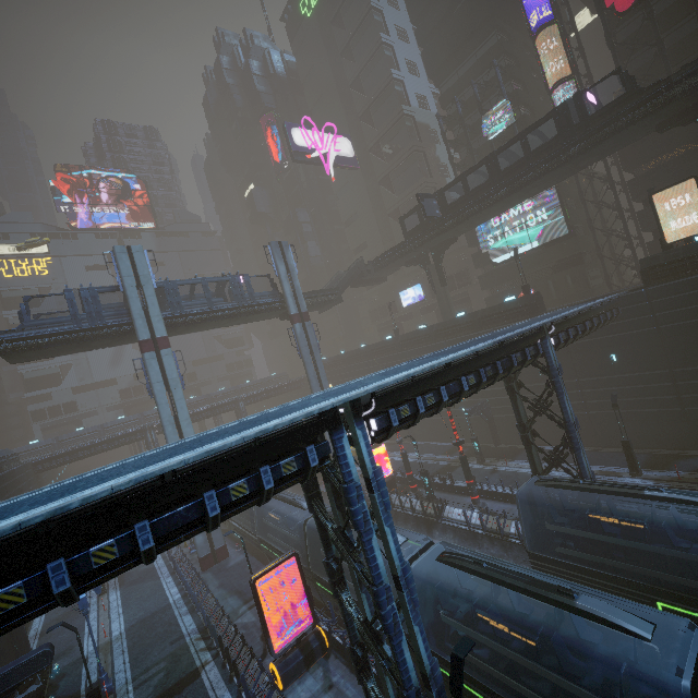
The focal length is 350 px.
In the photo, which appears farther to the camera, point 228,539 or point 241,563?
point 228,539

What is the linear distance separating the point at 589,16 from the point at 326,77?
5038 centimetres

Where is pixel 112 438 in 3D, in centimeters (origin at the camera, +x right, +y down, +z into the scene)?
(-3205, 1221, 4738)

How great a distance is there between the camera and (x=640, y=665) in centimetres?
909

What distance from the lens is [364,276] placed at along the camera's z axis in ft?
149

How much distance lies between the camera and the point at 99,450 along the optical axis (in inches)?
1839

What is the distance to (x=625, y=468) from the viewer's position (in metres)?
25.0

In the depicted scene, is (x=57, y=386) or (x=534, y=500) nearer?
(x=534, y=500)

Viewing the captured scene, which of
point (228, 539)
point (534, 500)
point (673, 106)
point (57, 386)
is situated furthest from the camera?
point (57, 386)

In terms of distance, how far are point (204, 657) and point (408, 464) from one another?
18.6m

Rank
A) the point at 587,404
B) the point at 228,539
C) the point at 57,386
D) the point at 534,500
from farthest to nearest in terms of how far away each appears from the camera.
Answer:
the point at 57,386 > the point at 228,539 > the point at 587,404 > the point at 534,500

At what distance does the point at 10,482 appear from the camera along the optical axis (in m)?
31.7

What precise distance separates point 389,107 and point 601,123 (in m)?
41.3

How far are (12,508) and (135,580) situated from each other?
29967mm

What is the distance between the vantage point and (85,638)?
77.0 feet

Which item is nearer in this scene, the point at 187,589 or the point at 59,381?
the point at 187,589

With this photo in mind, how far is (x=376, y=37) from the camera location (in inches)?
2186

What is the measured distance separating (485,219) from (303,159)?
113 feet

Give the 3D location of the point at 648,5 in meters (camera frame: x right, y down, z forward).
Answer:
(24.09, -27.60, 28.08)

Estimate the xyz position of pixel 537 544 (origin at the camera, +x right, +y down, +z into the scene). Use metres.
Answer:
(9.17, 9.54, 17.02)

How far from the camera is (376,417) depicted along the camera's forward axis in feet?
36.2

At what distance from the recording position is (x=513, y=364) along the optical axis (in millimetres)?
16000

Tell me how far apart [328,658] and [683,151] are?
4570 centimetres
